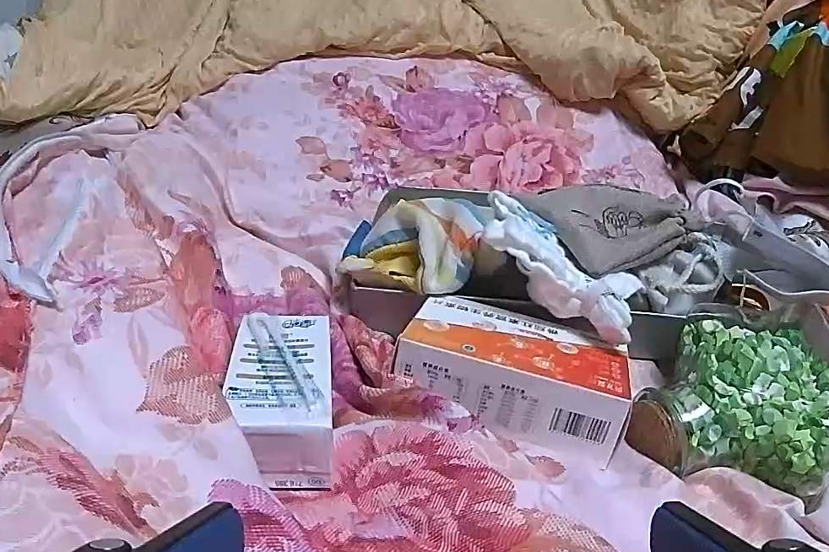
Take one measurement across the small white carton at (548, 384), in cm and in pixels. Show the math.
Physical span ≈ 12.2 cm
Endpoints: (400, 335), (629, 412)
Apparent span = √((629 - 400)² + (412 - 335)²) = 242 px
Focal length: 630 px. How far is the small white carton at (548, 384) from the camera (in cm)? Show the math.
Distance from the camera = focal length · physical span / apparent span = 630 · 12.2 / 242 = 31.8 cm
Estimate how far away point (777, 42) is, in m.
0.67
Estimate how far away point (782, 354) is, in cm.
34.6
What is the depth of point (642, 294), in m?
0.39
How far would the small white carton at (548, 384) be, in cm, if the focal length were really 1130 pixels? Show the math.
Distance from the camera = focal length · physical span / apparent span = 1130 · 12.2 / 242 = 57.0 cm
